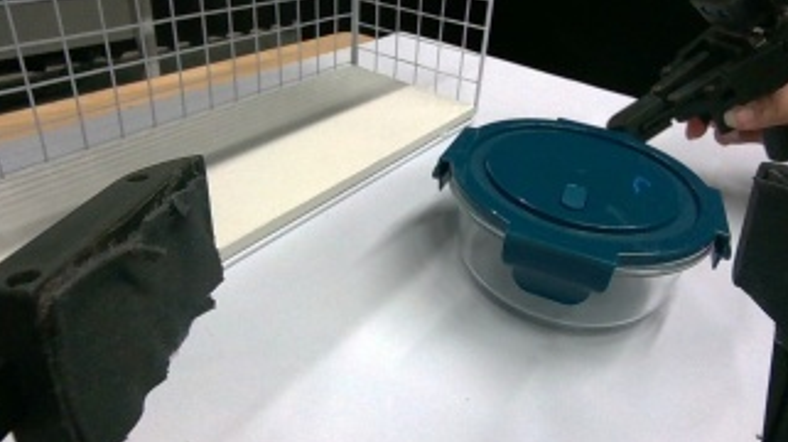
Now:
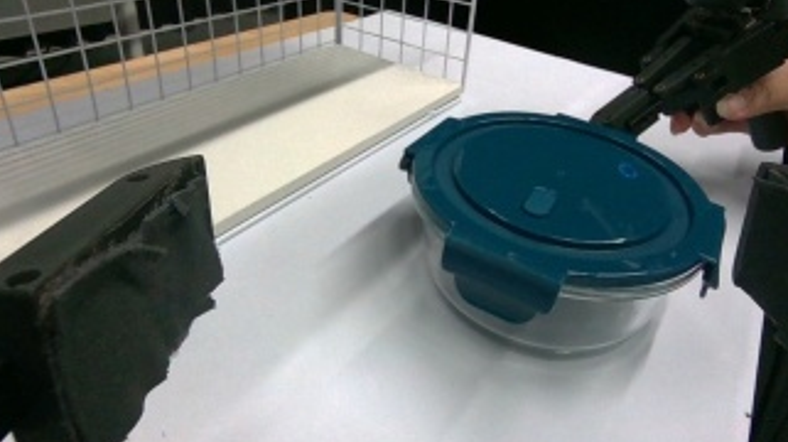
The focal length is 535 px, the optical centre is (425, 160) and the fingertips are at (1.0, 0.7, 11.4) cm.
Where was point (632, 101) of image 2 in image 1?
[646, 107]
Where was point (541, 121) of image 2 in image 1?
[562, 127]
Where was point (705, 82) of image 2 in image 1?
[715, 93]
